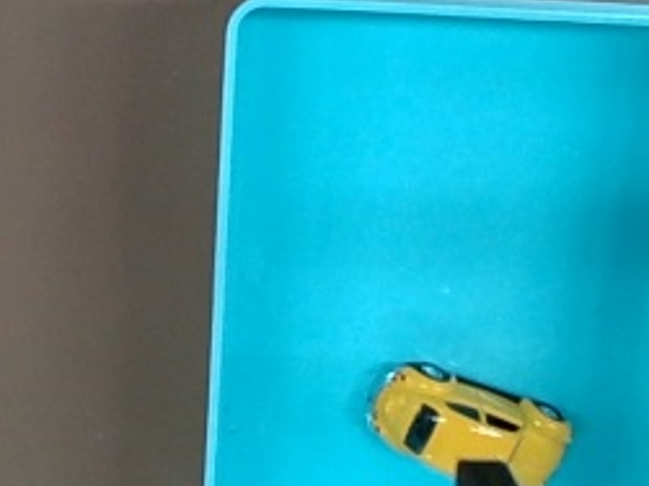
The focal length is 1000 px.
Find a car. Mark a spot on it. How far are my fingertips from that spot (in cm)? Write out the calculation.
Where the fingertips would meet: pixel (170, 482), depth ≈ 16.4 cm
Car: pixel (469, 425), depth ≈ 50.2 cm
Forward = object depth - fingertip depth = 50.2 - 16.4 = 33.8 cm
Right of the fingertips ≈ 12.8 cm
Down from the fingertips ≈ 9.5 cm
Straight-line distance = sqrt(forward^2 + right^2 + down^2) = sqrt(33.8^2 + 12.8^2 + 9.5^2) = 37.4 cm
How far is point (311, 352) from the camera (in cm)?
53.2
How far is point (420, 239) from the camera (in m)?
0.52
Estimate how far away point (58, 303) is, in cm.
52.1
